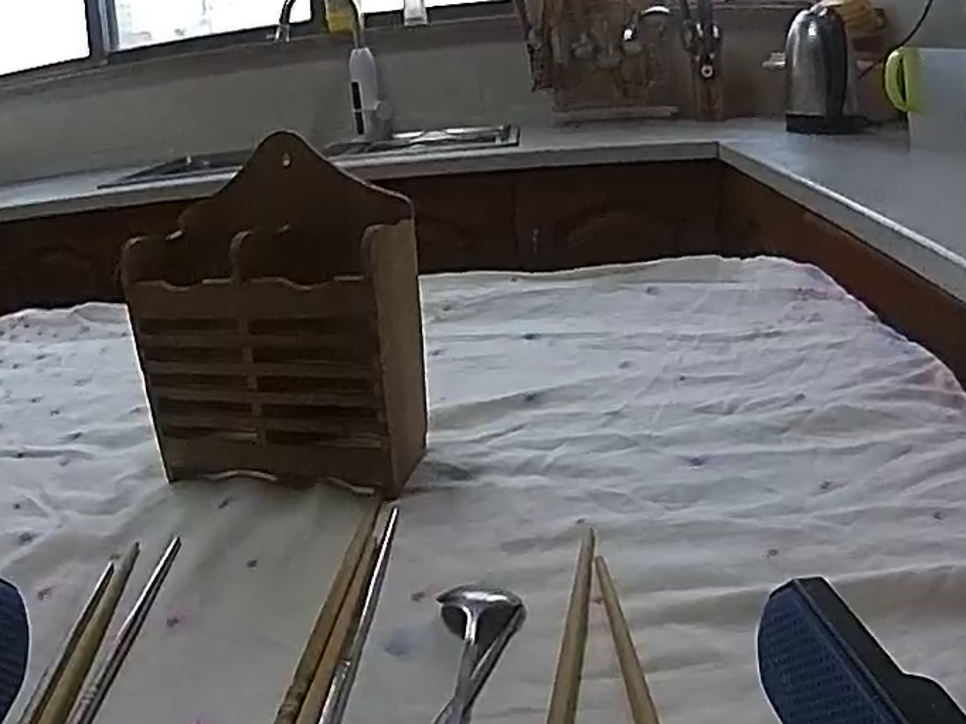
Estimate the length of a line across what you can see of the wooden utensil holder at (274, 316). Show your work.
Actual size ≈ 18.8 cm
Edges: (260, 145), (284, 480)
Apparent size = √((284 − 260)² + (480 − 145)²) = 336 px
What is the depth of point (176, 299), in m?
0.452
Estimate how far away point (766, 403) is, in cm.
48.7
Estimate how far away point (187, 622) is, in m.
0.351
